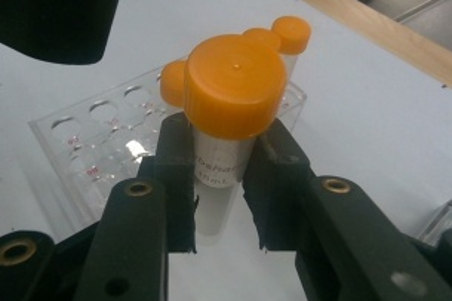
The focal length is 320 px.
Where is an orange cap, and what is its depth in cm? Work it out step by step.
Position in the image: (291, 27)
Edge pixels: (291, 17), (291, 54)
Apparent span = 54 - 17 = 37 px
Physical span ≈ 2.0 cm
Depth = focal length * physical span / apparent span = 320 * 2.0 / 37 = 17.3 cm
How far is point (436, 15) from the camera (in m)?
1.720
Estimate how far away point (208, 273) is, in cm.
21.0
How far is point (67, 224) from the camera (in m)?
0.225
